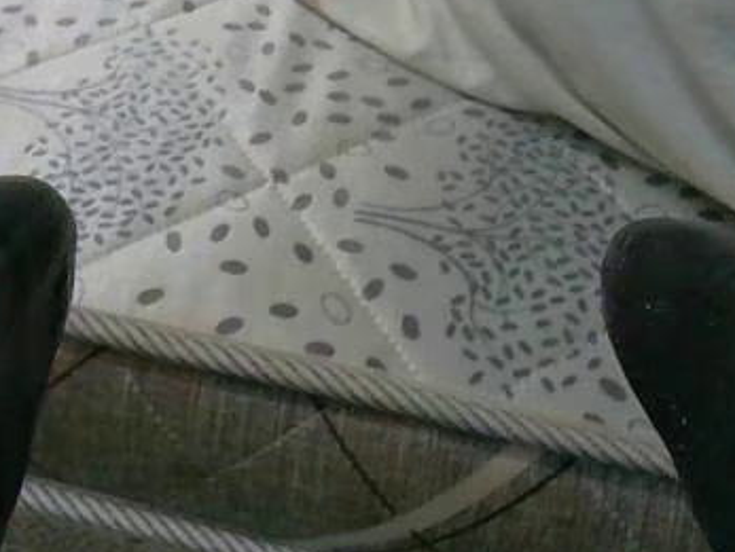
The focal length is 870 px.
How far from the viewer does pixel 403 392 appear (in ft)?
0.85

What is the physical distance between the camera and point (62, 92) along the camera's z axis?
32.2cm

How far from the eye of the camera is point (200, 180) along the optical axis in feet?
0.99

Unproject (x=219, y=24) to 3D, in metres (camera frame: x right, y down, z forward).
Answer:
(-0.063, -0.107, 0.351)

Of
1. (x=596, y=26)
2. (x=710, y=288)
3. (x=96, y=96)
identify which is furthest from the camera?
(x=96, y=96)

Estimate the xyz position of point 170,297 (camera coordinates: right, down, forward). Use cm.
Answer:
(-6.4, 0.7, 27.5)

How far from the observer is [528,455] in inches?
10.31

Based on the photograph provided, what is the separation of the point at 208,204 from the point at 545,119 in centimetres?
13.5

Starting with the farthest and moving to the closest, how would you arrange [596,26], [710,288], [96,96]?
[96,96] > [596,26] > [710,288]

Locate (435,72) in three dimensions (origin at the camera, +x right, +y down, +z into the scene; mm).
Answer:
(27, -81, 339)

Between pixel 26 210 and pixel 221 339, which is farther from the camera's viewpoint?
pixel 221 339

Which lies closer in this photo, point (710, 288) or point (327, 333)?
point (710, 288)

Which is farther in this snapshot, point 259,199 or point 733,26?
point 259,199

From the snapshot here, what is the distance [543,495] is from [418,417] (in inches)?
1.68

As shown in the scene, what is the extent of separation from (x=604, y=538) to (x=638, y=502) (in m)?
0.02

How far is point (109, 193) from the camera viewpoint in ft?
0.97

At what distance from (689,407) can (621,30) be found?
0.718 ft

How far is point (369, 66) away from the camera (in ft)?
1.13

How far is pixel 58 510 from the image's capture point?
12.03 inches

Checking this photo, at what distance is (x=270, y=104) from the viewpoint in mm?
326

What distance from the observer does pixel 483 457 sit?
0.26 meters

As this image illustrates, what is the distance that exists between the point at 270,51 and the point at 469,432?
0.17 meters

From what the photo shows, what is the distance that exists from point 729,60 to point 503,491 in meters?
0.14
